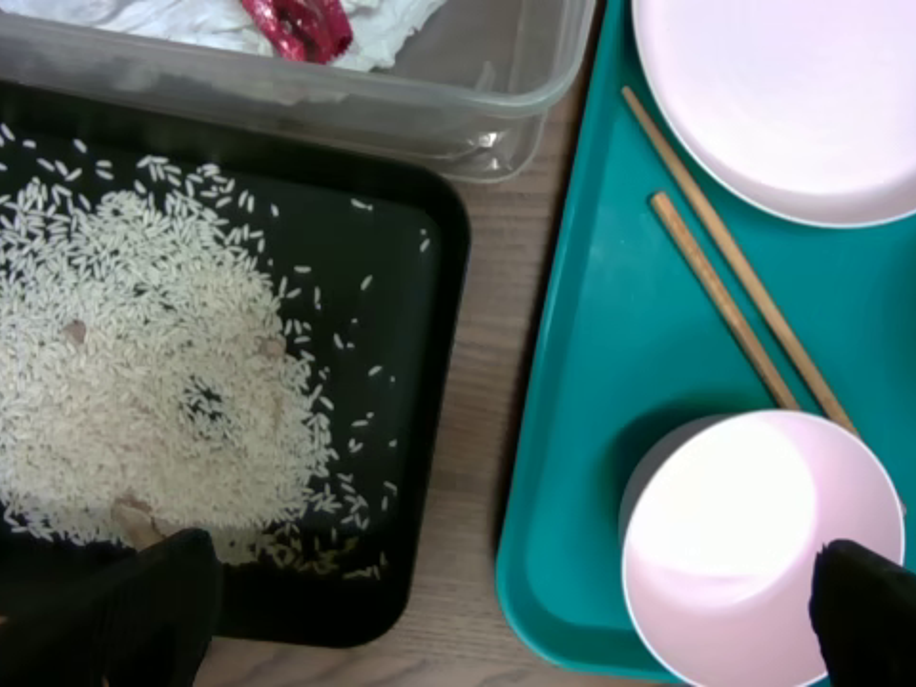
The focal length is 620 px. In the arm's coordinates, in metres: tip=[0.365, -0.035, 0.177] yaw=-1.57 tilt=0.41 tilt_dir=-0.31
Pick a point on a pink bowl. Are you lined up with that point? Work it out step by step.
Pink bowl: at (760, 485)
Where the gripper would land: (461, 392)
Error right in the image ≈ 0.139 m
Error up in the image ≈ -0.043 m
Image right, in the arm's axes = (cos(yaw), sin(yaw)) = (cos(-1.57), sin(-1.57)) = (0.001, -1.000)
Image up, in the arm's axes = (-sin(yaw), cos(yaw)) = (1.000, 0.001)
Move = error right · image right + error up · image up = 0.139 · (0.001, -1.000) + (-0.043) · (1.000, 0.001) = (-0.043, -0.139) m
Goal = tip + move = (0.365, -0.035) + (-0.043, -0.139) = (0.322, -0.174) m
Distance to move = √((-0.043)² + (-0.139)²) = 0.145 m
Lined up (within 0.02 m)? 0.145 ≥ 0.02, so no
